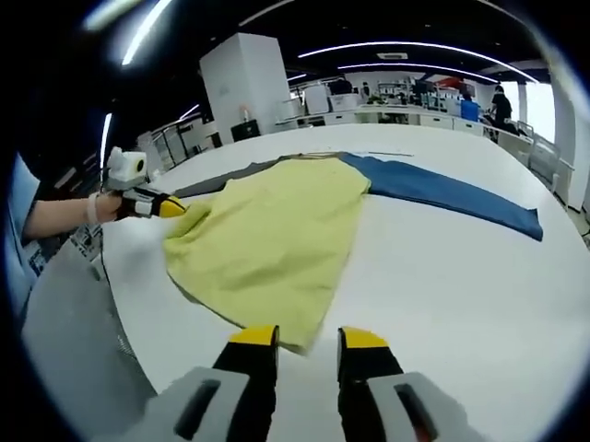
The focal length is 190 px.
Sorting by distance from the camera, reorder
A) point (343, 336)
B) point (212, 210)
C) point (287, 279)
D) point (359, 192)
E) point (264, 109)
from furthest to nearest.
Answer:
point (264, 109) → point (212, 210) → point (359, 192) → point (287, 279) → point (343, 336)

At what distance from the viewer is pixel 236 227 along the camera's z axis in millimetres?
253

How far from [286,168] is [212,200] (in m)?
0.164

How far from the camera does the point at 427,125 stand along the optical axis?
1572 millimetres

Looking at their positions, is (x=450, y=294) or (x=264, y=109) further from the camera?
(x=264, y=109)

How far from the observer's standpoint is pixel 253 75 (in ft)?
6.926

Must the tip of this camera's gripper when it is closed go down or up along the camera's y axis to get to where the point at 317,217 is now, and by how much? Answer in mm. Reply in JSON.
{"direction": "up", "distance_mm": 75}

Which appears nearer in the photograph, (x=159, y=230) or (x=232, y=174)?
(x=159, y=230)

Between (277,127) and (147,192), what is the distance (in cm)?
295.2

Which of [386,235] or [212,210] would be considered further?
[212,210]

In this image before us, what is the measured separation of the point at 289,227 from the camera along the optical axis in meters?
0.221

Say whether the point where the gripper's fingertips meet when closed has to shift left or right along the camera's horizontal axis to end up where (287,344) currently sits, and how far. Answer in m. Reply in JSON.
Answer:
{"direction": "left", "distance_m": 0.023}

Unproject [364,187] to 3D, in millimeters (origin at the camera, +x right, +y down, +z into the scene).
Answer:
(89, -70, 272)

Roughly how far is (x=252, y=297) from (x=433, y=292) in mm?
149

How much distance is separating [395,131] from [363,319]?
0.743 meters

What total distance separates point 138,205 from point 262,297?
0.275 metres

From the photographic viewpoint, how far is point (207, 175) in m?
0.622

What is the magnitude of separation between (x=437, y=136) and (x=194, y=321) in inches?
32.47

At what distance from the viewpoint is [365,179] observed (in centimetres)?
29.2

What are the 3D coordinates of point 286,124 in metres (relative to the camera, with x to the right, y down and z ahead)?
(-0.294, -1.793, 2.791)

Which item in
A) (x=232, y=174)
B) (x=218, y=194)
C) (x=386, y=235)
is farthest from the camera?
(x=232, y=174)

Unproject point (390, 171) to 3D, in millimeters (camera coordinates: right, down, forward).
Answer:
(156, -114, 314)

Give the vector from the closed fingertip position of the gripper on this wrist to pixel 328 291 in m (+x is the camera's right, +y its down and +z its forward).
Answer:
(0.008, -0.011, 0.019)

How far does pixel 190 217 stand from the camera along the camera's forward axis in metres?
0.296

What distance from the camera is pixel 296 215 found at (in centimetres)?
23.8

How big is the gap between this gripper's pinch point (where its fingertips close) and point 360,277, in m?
0.050

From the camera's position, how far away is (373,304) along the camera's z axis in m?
0.129
